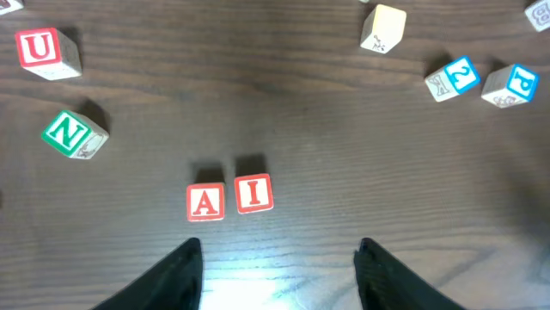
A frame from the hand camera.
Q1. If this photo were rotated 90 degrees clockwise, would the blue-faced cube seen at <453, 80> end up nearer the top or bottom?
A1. bottom

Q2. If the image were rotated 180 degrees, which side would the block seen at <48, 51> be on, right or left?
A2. right

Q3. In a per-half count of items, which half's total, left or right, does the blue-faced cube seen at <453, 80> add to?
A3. right

